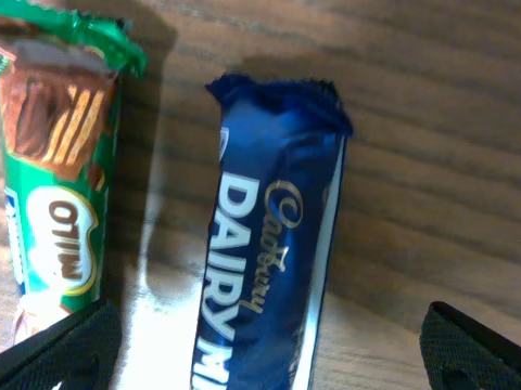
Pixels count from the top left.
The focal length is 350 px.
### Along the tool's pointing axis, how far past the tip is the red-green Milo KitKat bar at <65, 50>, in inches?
0.5 in

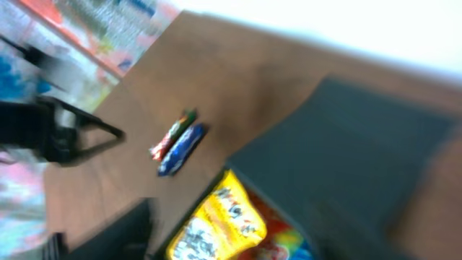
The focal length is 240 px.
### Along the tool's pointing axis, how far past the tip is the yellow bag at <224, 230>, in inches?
5.9 in

